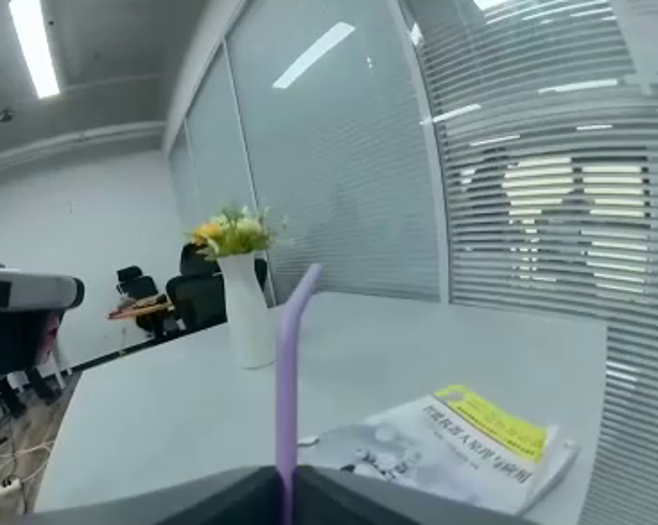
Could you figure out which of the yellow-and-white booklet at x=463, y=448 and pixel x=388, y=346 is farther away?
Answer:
pixel x=388, y=346
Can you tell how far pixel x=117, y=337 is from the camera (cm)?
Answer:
about 283.7 cm
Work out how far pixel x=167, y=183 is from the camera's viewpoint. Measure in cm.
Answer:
about 333.1 cm
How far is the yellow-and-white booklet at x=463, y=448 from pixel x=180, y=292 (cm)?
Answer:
about 126.0 cm
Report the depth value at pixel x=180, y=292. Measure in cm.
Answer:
about 115.9 cm
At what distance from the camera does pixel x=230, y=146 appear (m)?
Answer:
about 1.744 m
